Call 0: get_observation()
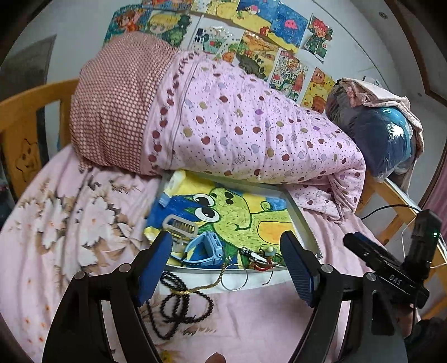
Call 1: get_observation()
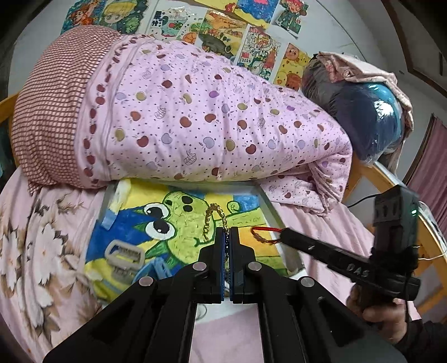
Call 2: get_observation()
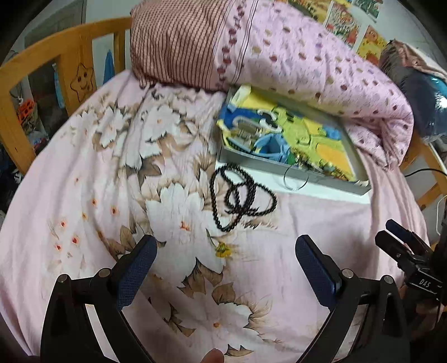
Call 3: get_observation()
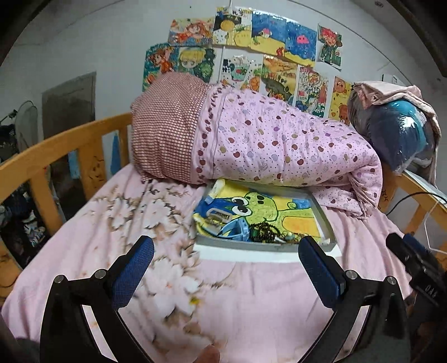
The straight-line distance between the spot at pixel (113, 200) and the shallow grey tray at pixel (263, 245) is 0.394 m.
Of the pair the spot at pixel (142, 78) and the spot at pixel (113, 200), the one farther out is the spot at pixel (142, 78).
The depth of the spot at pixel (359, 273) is 0.278 m.
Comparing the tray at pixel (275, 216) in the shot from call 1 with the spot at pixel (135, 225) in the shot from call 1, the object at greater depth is the tray at pixel (275, 216) in the shot from call 1.
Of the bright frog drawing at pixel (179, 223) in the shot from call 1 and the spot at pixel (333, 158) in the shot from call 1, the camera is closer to the bright frog drawing at pixel (179, 223) in the shot from call 1.
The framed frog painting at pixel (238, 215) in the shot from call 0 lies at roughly 0.391 m from the camera.
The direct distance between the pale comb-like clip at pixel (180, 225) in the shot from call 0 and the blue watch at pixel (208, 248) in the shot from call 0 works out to 0.063 m.
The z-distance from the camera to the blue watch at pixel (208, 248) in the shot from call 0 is 0.273 m.
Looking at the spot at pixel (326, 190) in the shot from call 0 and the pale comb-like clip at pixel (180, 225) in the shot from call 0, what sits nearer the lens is the pale comb-like clip at pixel (180, 225) in the shot from call 0.
